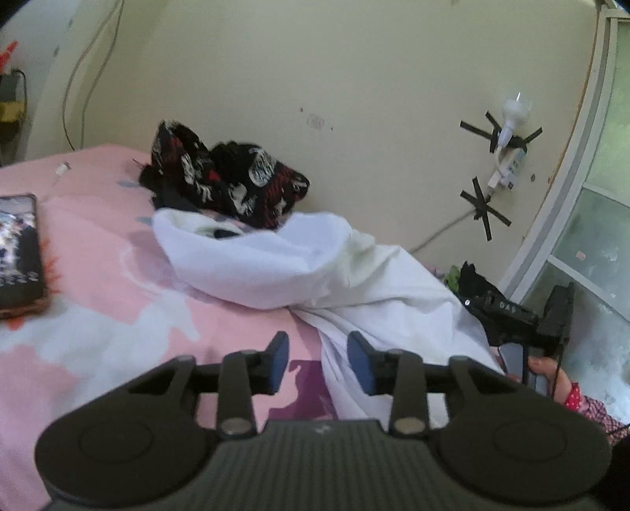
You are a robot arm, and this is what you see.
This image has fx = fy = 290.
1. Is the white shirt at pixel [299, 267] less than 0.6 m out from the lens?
Yes
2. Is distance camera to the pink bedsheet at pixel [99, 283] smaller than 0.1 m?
No
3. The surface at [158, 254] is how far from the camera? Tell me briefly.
0.252 m.
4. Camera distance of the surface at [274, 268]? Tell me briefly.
Approximately 0.222 m.
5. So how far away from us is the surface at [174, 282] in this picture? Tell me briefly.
Approximately 0.230 m.
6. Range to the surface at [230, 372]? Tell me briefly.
The depth is 0.085 m.
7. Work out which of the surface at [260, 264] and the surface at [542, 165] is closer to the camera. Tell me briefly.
Should be the surface at [260, 264].
